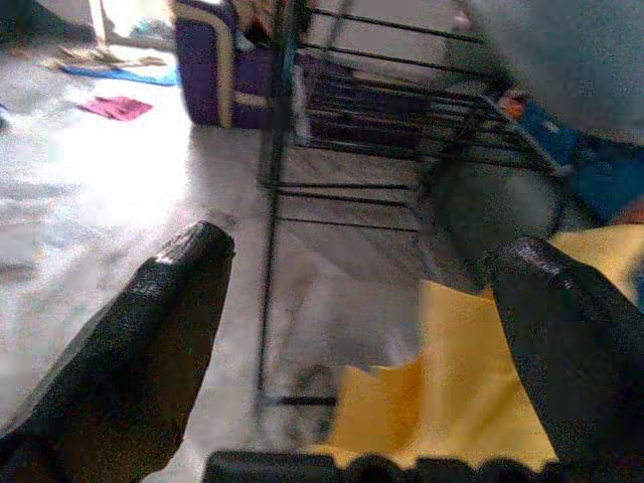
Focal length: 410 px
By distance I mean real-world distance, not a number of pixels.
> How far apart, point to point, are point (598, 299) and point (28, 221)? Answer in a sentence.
Between point (598, 299) and point (28, 221), the distance is 132.6 centimeters.
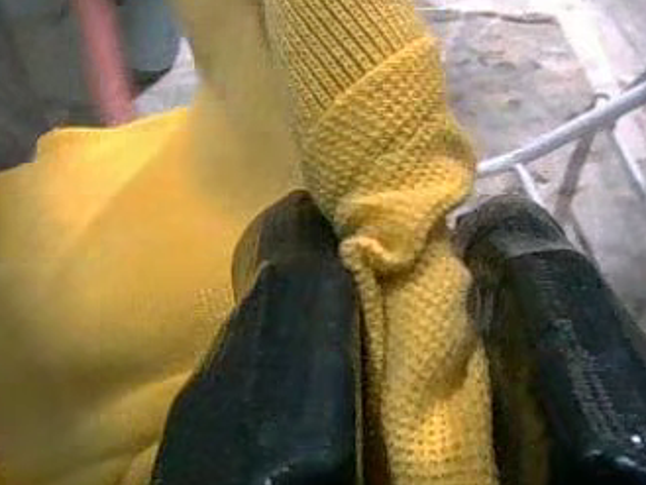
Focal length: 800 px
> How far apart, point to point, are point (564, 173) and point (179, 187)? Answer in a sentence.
Between point (564, 173) and point (179, 187), the distance is 119.0 centimeters.
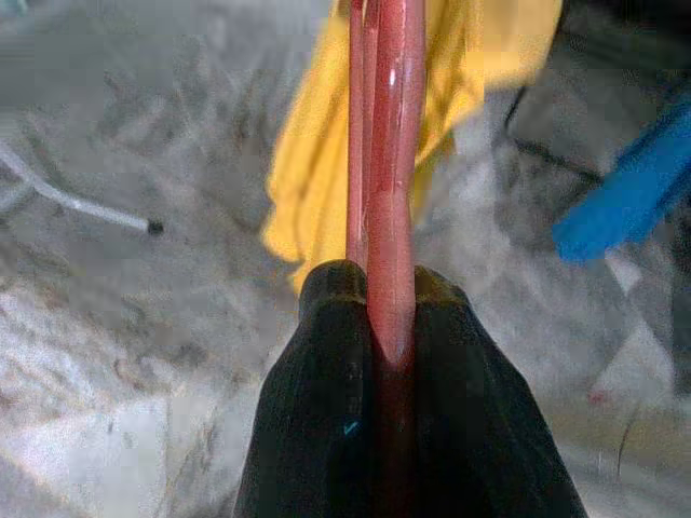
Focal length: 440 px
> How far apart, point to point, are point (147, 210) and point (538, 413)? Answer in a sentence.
Between point (147, 210) and point (538, 413), the distance is 101.4 centimeters.
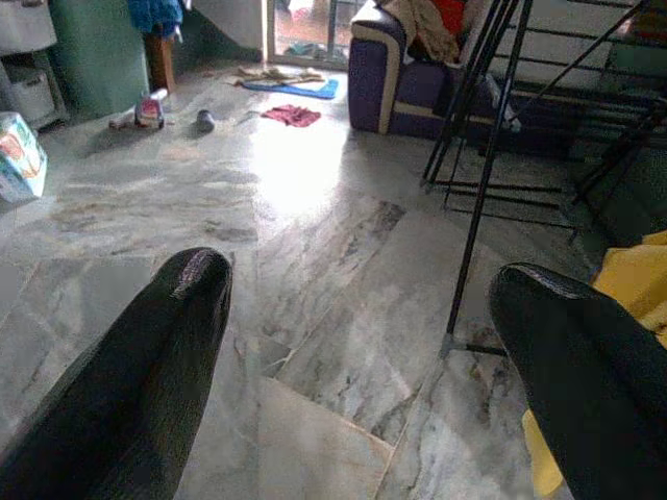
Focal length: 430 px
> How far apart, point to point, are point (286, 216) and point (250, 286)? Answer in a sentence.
Between point (286, 216) and point (250, 286), the distance is 34.1 centimeters.
